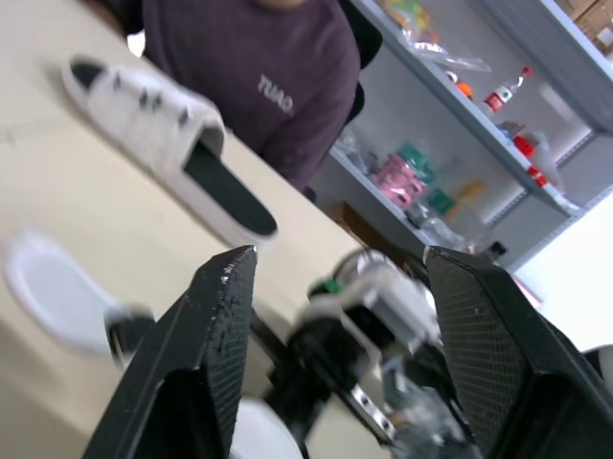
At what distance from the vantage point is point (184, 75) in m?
0.701

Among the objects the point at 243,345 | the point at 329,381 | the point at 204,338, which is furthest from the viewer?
the point at 329,381

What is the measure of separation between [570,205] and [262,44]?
1319 millimetres

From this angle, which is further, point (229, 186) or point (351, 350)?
point (229, 186)

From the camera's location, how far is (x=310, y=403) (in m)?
0.228

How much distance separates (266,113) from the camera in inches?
28.61

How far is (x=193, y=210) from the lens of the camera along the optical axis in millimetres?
372

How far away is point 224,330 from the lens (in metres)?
0.071

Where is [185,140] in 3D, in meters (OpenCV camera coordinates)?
(-0.115, -0.084, 0.355)

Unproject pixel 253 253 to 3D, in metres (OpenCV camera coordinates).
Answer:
(-0.015, 0.007, 0.105)

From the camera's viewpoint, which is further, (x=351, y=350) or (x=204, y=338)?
(x=351, y=350)

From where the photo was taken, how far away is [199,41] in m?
0.670

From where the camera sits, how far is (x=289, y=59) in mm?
686

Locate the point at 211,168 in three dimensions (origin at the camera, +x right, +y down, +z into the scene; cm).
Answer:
(-10.4, -6.5, 40.9)

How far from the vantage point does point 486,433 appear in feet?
0.237

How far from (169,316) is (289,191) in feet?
1.920

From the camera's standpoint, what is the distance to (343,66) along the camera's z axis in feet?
2.296

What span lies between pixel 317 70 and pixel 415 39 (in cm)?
75.0

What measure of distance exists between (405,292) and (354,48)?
625 millimetres

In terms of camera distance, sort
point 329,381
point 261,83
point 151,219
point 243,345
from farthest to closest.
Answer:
point 261,83 → point 151,219 → point 329,381 → point 243,345

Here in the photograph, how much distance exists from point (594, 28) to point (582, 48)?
0.467 feet

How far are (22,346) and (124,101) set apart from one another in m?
0.242

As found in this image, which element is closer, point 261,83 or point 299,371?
point 299,371
